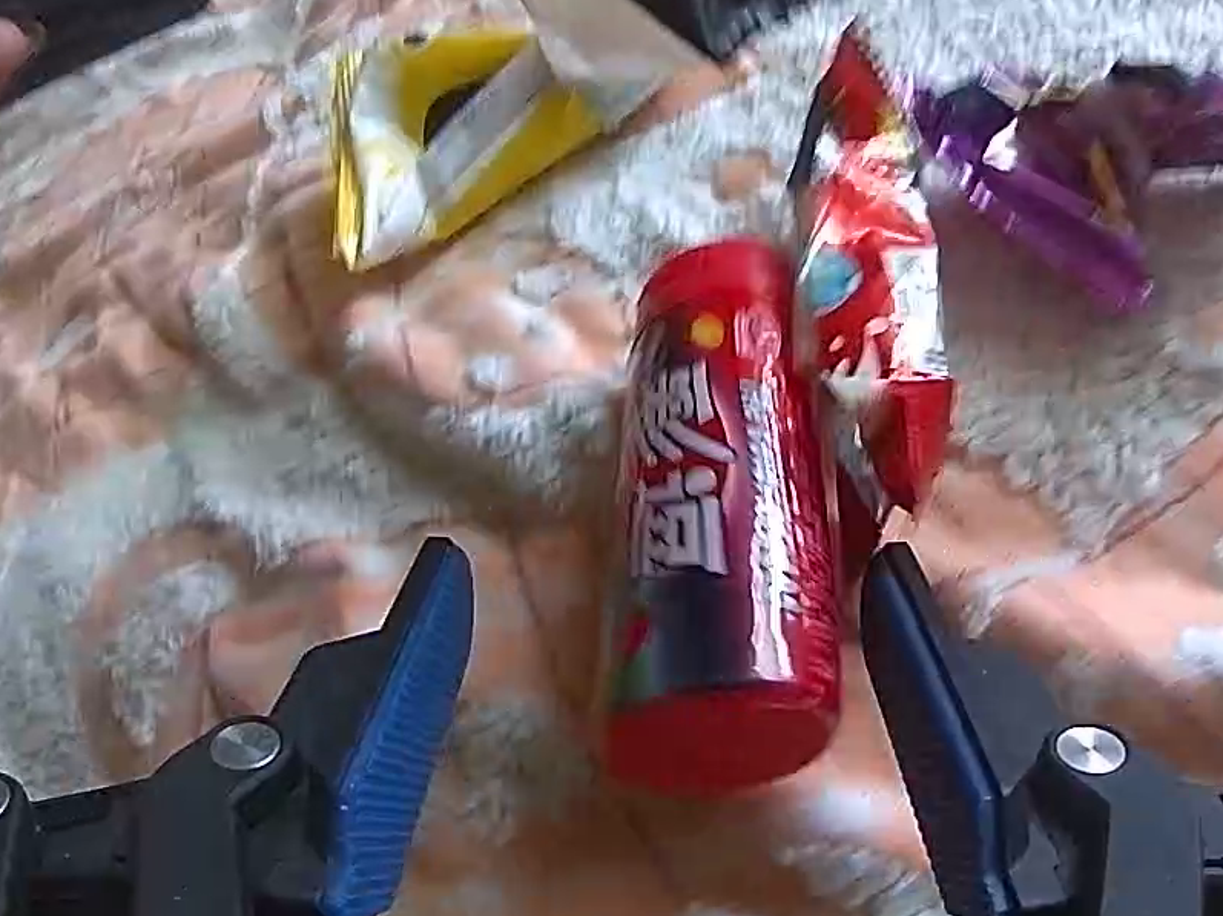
Would panning the wrist camera slightly right bring the red wrapper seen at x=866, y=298 nearer the image centre? Answer: Yes
If the robot turned its wrist camera as little as possible so that the red wrapper just slipped out of view, would it turn right or left? Answer: Left
